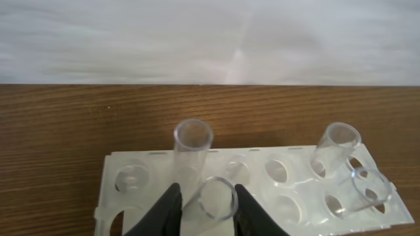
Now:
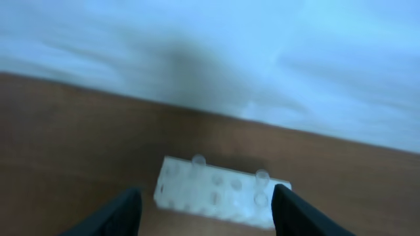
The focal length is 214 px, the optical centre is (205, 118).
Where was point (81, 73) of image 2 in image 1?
out of view
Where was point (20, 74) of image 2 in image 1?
out of view
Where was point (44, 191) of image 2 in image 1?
out of view
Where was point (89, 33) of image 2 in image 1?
out of view
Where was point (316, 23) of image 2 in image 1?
out of view
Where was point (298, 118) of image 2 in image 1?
[303, 65]
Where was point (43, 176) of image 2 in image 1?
out of view
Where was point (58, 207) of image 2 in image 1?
out of view
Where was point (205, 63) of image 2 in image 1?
out of view
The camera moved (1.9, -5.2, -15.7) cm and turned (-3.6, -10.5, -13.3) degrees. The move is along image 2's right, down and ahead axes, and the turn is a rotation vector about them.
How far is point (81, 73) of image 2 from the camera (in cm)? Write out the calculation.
Match in image 1: out of view, so can't triangulate
Depth by eye ≈ 39.0 cm
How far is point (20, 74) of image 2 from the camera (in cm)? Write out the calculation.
Match in image 1: out of view, so can't triangulate
Depth by eye ≈ 42.3 cm
